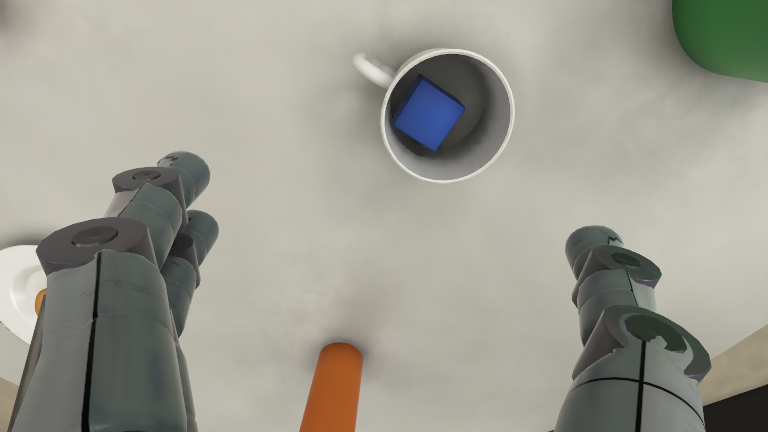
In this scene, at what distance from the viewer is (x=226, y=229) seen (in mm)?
420

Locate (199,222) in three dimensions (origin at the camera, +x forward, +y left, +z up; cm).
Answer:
(12.4, 6.6, -0.2)

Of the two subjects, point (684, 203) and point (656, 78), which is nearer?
point (656, 78)

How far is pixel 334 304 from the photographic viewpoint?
46.8 centimetres

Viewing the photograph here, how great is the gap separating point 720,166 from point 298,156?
17.34 inches

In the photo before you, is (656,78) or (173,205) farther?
(656,78)

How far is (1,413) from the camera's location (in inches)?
76.14

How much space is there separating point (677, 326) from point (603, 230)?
4.8 centimetres

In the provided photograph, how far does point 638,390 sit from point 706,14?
33.9 cm

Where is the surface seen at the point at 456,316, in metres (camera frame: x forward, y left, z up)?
(0.468, -0.098, -0.136)

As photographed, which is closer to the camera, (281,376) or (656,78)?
(656,78)

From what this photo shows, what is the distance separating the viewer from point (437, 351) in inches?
19.68

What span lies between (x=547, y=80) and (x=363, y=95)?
0.577 ft

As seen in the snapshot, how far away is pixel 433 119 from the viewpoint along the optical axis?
0.30 m

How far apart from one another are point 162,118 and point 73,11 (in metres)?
0.11

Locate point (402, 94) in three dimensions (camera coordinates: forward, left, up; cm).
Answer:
(33.3, -1.8, 11.7)

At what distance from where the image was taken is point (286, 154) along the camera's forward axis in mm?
373

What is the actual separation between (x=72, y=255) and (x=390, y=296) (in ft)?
1.35

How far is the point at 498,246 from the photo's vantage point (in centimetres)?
41.4

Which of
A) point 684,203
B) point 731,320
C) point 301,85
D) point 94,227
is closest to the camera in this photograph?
point 94,227

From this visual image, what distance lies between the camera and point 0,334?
526 mm

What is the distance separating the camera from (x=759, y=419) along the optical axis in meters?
1.49

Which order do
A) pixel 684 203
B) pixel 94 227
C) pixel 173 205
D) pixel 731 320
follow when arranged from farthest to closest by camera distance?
pixel 731 320 > pixel 684 203 > pixel 173 205 > pixel 94 227
